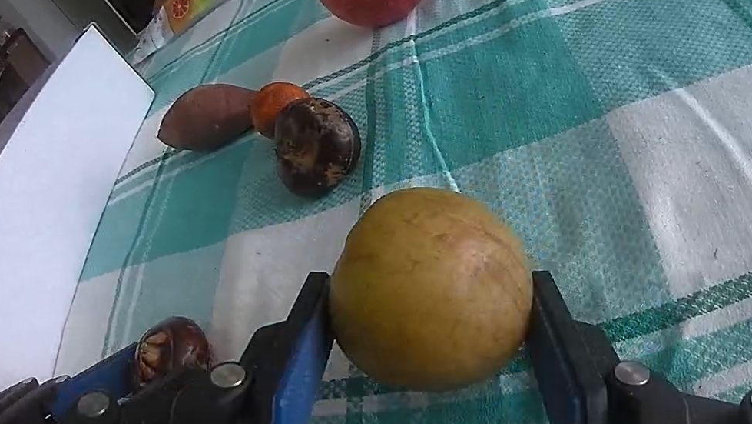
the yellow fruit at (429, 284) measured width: 46 mm
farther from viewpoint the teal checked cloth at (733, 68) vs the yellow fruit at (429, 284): the teal checked cloth
